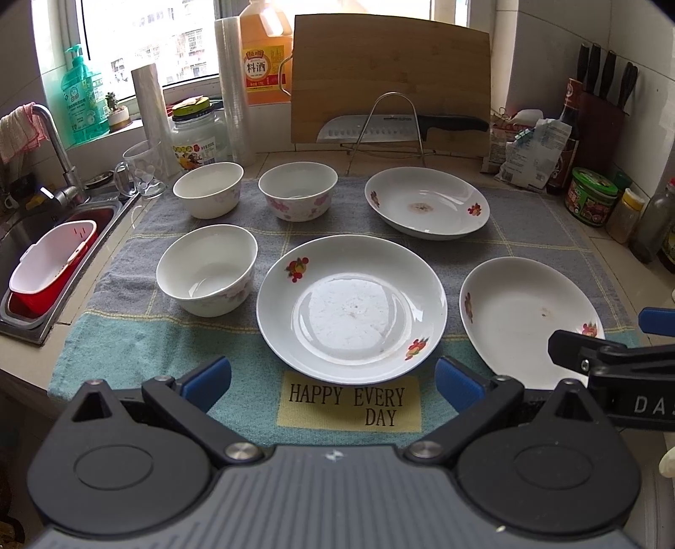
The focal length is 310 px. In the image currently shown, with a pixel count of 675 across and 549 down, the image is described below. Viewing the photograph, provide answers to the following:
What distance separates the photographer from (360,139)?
48.5cm

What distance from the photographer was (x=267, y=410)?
247mm

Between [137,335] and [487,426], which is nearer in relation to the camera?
[487,426]

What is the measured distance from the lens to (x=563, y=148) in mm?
422

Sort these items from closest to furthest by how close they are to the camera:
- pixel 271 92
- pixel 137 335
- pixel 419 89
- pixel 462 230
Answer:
pixel 137 335 < pixel 462 230 < pixel 419 89 < pixel 271 92

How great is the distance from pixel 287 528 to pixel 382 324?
0.874 feet

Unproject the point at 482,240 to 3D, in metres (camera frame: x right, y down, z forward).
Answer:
(0.204, -0.058, 0.395)

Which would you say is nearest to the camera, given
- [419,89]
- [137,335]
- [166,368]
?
[166,368]

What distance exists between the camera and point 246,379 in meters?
0.268

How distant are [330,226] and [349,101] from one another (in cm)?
23.4

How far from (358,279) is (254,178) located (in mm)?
296

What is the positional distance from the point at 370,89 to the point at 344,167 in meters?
0.151

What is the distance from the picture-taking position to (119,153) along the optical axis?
0.577m

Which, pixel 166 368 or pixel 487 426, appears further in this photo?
pixel 166 368

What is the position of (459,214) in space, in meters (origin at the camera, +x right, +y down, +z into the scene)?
(0.183, -0.101, 0.429)

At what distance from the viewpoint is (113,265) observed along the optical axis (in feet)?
1.225

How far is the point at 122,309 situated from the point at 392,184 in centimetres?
41.9

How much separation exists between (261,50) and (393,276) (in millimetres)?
484

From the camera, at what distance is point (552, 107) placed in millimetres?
464

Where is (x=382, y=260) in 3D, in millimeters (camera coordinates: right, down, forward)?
(53, -25, 344)

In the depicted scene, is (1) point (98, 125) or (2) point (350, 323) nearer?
(2) point (350, 323)

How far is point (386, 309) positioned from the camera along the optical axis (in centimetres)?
31.3

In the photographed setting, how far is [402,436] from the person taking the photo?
9.01 inches
